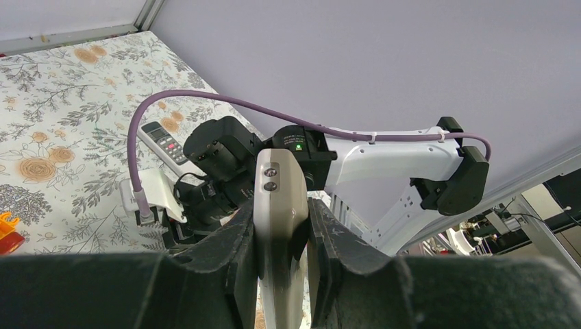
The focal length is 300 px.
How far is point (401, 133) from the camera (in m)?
0.392
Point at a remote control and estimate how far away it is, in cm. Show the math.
Position in the image: (154, 135)
Edge pixels: (160, 158), (177, 141)
Apparent size = sqrt((177 - 160)**2 + (158 - 141)**2) = 24 px
Actual size ~ 4.9 cm
Depth = focal length * actual size / apparent size = 300 * 4.9 / 24 = 61.2 cm
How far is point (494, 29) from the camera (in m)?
0.650
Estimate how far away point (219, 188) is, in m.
0.371
